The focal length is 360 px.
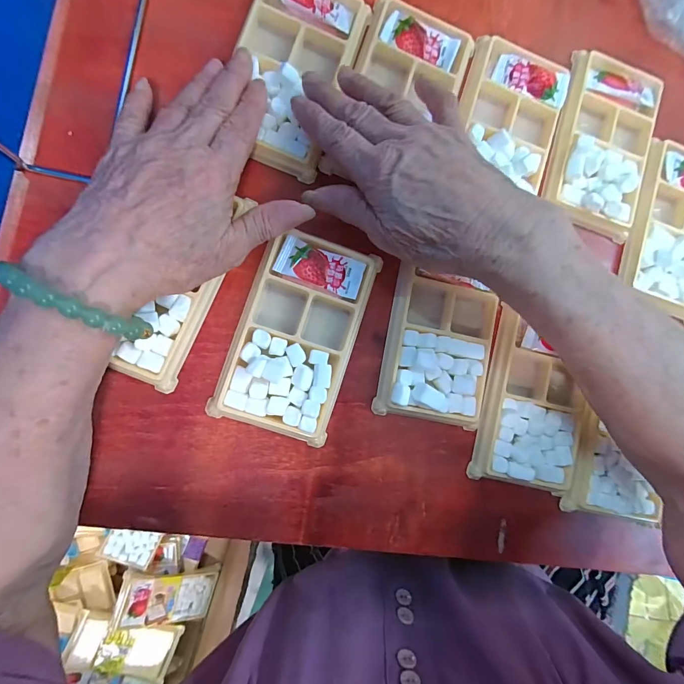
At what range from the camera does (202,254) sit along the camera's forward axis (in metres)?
0.196

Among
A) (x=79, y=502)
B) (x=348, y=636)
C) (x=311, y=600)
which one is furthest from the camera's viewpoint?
(x=311, y=600)

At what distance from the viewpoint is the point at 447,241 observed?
0.195 meters

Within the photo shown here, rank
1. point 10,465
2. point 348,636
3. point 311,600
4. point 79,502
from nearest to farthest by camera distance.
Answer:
point 10,465, point 79,502, point 348,636, point 311,600

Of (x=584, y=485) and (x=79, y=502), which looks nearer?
(x=79, y=502)

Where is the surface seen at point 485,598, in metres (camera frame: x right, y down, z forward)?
(0.106, 0.190, 0.263)

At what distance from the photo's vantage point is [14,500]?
0.173 m

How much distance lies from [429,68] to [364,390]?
0.772 feet

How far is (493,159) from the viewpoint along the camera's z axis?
10.32 inches

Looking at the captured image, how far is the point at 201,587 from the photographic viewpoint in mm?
551

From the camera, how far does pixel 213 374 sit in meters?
0.238

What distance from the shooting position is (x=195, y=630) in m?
0.537

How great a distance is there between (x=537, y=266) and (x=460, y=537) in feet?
0.656

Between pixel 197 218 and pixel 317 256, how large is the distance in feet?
0.253

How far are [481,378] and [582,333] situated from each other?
3.07 inches

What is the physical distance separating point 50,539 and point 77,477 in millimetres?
31

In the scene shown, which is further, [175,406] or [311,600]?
[311,600]

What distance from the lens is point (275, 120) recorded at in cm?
24.2

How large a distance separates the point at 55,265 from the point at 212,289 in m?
0.084

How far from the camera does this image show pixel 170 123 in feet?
0.680

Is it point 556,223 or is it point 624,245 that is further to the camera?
point 624,245

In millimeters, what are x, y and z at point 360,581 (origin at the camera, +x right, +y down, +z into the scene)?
(15, 190, 283)

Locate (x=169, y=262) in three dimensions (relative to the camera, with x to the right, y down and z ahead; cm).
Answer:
(-9.0, -4.2, 18.8)
